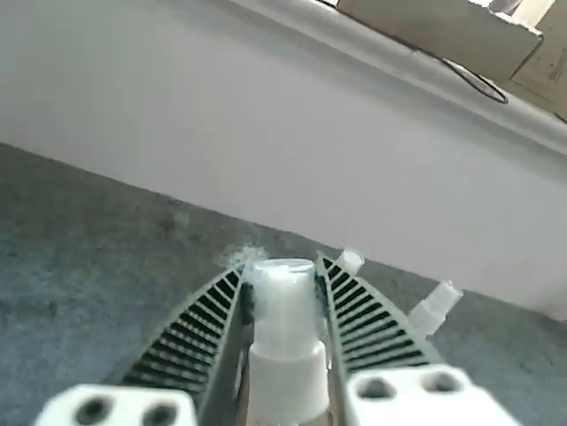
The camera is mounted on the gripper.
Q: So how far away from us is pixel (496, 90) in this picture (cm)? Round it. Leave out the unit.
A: 33
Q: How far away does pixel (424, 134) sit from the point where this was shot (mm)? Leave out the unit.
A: 460
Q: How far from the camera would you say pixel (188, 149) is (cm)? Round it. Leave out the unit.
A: 46
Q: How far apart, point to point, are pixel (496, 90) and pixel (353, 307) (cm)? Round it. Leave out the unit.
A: 31
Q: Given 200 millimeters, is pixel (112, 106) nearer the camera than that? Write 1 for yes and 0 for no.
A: 0
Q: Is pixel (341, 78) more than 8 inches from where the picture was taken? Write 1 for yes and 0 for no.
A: 1
